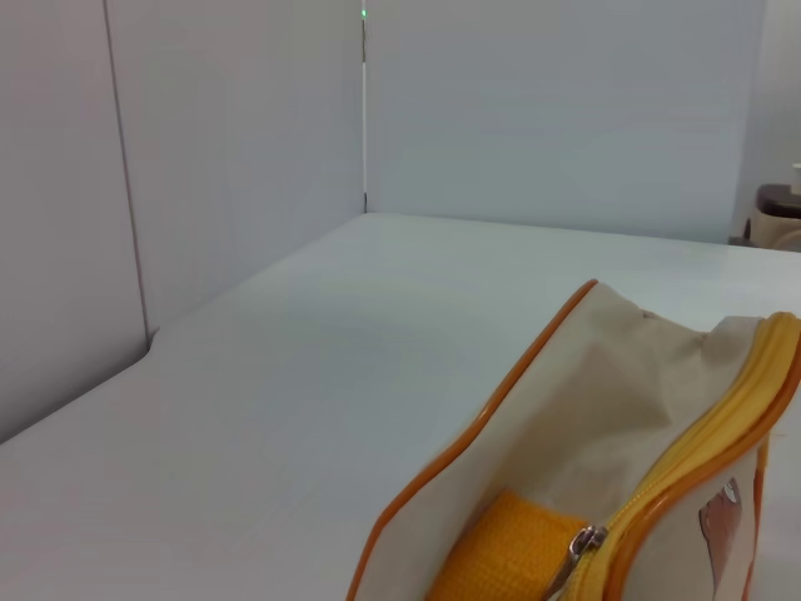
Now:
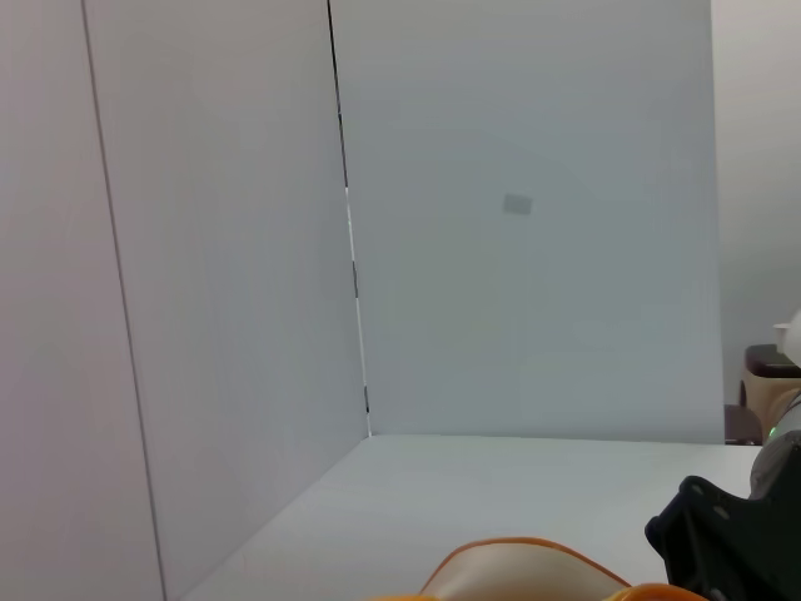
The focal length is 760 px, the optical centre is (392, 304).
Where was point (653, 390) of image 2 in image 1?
[665, 184]
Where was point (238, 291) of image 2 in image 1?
[234, 21]
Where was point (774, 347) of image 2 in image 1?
[788, 187]
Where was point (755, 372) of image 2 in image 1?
[763, 210]
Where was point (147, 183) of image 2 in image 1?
out of view
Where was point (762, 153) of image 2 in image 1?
out of view
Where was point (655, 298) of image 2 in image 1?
[684, 84]
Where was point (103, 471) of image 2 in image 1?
[82, 182]
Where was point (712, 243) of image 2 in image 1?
[757, 26]
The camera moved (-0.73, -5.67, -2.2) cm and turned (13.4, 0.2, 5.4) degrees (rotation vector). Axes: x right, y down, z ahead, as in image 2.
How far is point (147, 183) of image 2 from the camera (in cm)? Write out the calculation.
Match in image 1: out of view, so can't triangulate
Estimated depth: about 58.6 cm
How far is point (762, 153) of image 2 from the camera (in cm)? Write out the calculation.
Match in image 1: out of view, so can't triangulate
Estimated depth: about 252.4 cm
